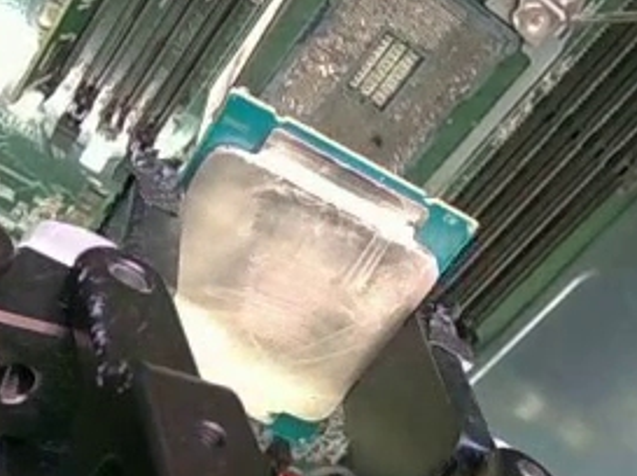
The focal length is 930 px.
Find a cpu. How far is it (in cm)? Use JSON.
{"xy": [297, 267], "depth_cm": 14.3}
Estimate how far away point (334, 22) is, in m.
0.254
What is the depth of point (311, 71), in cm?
26.2
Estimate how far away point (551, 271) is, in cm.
30.0
